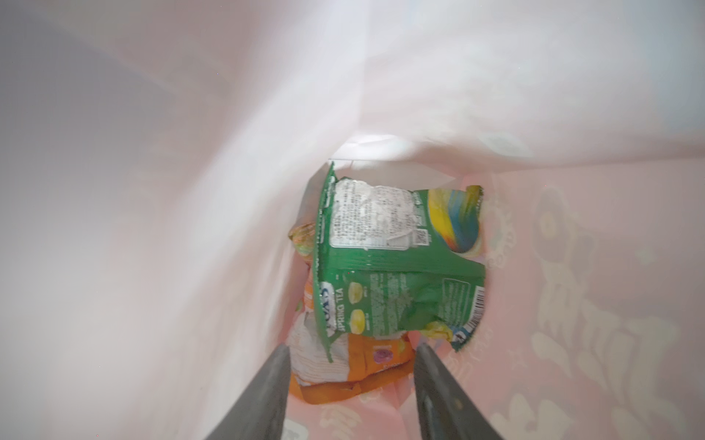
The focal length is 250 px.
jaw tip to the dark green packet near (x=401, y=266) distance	10 centimetres.
